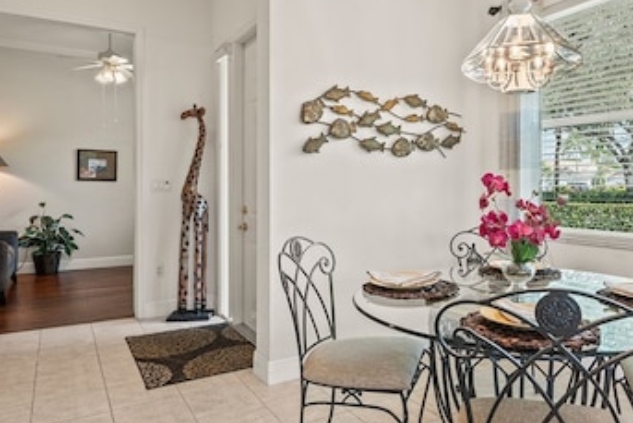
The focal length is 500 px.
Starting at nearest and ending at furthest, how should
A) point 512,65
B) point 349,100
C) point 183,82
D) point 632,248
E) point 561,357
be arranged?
1. point 561,357
2. point 512,65
3. point 632,248
4. point 349,100
5. point 183,82

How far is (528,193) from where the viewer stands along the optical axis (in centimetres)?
341

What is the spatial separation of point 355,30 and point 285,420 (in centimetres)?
241

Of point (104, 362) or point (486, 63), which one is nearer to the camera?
point (486, 63)

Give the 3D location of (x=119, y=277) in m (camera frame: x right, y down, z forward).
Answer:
(-2.47, 0.84, 6.99)

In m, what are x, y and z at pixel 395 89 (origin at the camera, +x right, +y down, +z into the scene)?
(0.58, -0.87, 3.50)

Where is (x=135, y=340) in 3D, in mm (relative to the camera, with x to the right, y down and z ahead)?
(-1333, 972, 4133)

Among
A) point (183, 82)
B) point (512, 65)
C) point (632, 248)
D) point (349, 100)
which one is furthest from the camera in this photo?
point (183, 82)

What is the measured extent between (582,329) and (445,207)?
2.59m

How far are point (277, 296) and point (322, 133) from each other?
1.06 meters

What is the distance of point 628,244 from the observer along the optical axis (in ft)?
9.12

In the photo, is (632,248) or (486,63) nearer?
(486,63)

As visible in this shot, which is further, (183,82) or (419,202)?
(183,82)

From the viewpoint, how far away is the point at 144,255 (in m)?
4.80

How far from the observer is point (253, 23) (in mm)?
3916

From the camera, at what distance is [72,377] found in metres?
3.41

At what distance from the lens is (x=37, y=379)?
3.40 metres

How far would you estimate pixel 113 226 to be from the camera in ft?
26.2

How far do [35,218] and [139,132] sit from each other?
11.8ft

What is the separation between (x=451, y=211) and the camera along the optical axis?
3.77m

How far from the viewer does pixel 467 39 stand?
379cm

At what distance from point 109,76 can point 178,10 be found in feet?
4.95

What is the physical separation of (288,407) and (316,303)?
695 millimetres
